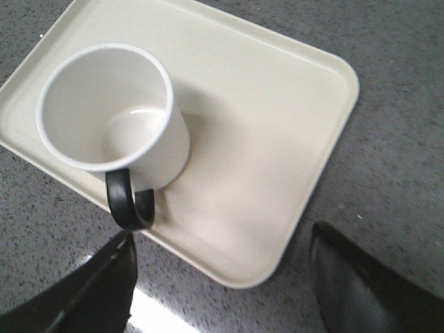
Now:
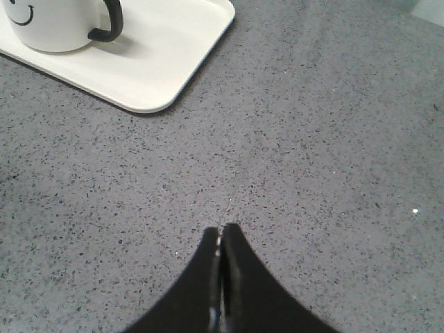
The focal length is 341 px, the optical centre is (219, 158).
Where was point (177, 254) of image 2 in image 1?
out of view
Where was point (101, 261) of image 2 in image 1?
out of view
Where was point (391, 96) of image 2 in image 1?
out of view
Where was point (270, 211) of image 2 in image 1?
out of view
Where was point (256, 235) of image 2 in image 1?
out of view
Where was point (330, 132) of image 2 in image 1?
out of view
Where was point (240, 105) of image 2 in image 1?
hidden
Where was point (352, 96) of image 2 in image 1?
out of view
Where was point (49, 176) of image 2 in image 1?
out of view
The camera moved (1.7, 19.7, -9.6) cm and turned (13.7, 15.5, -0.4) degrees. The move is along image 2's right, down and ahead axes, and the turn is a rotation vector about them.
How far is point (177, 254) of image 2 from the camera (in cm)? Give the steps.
In image 1: out of view, so can't triangulate
Depth by eye ~ 26.0 cm
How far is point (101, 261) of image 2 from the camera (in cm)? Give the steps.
In image 1: out of view, so can't triangulate
Depth by eye ~ 24.9 cm
